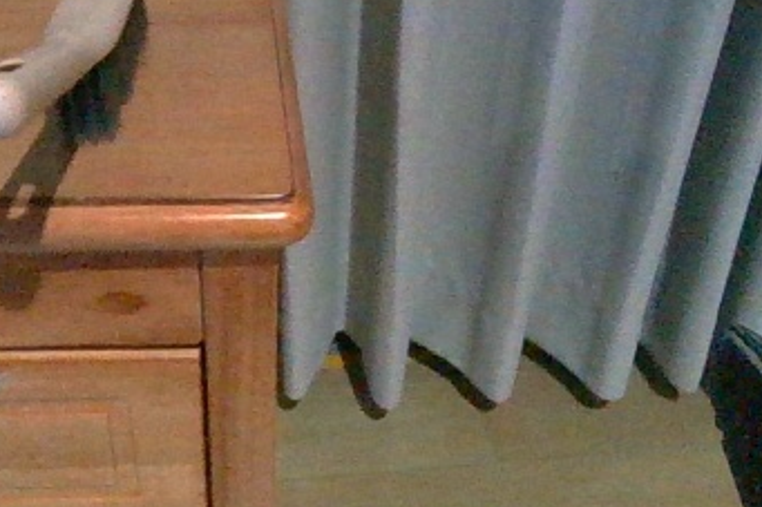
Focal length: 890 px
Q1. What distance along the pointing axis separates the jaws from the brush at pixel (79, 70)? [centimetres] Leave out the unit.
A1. 28.7

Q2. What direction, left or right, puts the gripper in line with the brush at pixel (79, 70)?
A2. left

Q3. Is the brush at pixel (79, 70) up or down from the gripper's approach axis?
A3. down

